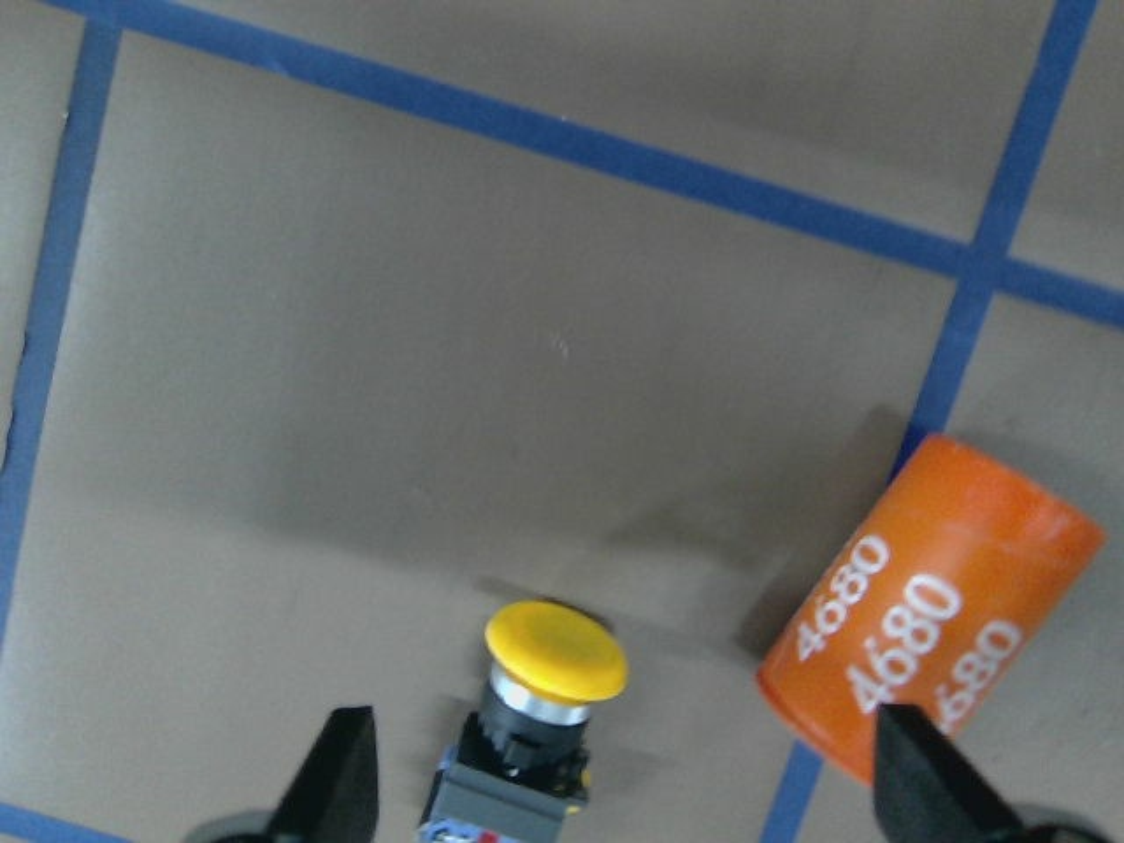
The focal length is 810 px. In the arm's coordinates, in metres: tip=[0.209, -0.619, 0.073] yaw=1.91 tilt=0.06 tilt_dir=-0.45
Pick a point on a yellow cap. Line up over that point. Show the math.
Yellow cap: pixel (552, 648)
Going straight down, the gripper lands at: (621, 591)
Error right in the picture ≈ -0.019 m
Error up in the picture ≈ -0.005 m
Picture right, in the arm's axes = (cos(yaw), sin(yaw)) = (cos(1.91), sin(1.91)) = (-0.333, 0.943)
Picture up, in the arm's axes = (-sin(yaw), cos(yaw)) = (-0.943, -0.333)
Move = error right × picture right + error up × picture up = -0.019 × (-0.333, 0.943) + (-0.005) × (-0.943, -0.333) = (0.011, -0.016) m
New position = tip + move = (0.209, -0.619) + (0.011, -0.016) = (0.220, -0.635) m
Distance to move = √(0.011² + (-0.016)²) = 0.019 m
Already lined up (within 0.02 m)? 0.019 < 0.02, so yes
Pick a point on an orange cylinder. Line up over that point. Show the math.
Orange cylinder: pixel (966, 554)
Going straight down, the gripper lands at: (621, 591)
Error right in the picture ≈ 0.076 m
Error up in the picture ≈ 0.024 m
Picture right, in the arm's axes = (cos(yaw), sin(yaw)) = (cos(1.91), sin(1.91)) = (-0.333, 0.943)
Picture up, in the arm's axes = (-sin(yaw), cos(yaw)) = (-0.943, -0.333)
Move = error right × picture right + error up × picture up = 0.076 × (-0.333, 0.943) + 0.024 × (-0.943, -0.333) = (-0.048, 0.064) m
New position = tip + move = (0.209, -0.619) + (-0.048, 0.064) = (0.161, -0.555) m
Distance to move = √((-0.048)² + 0.064²) = 0.080 m
Already lined up (within 0.02 m)? 0.080 ≥ 0.02, so no
